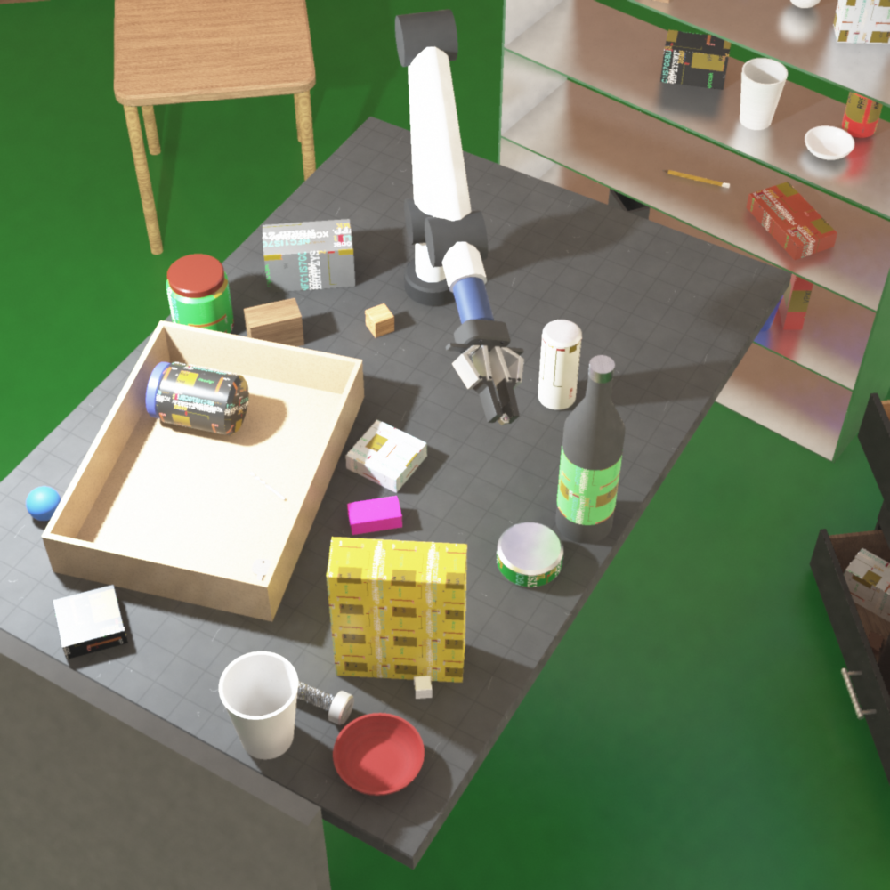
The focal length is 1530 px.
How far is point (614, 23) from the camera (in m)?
3.14
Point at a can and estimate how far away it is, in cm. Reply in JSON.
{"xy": [559, 364], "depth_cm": 209.5}
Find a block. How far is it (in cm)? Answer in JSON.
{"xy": [380, 320], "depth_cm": 224.2}
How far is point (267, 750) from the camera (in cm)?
178.5
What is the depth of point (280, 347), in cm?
214.5
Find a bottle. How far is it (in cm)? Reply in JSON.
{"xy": [591, 459], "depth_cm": 188.6}
